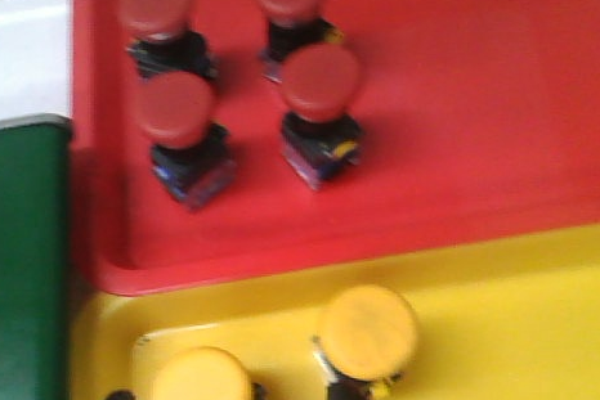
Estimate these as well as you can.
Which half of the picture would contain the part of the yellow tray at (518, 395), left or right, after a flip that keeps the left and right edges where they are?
Right
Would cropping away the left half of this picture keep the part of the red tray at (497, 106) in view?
Yes
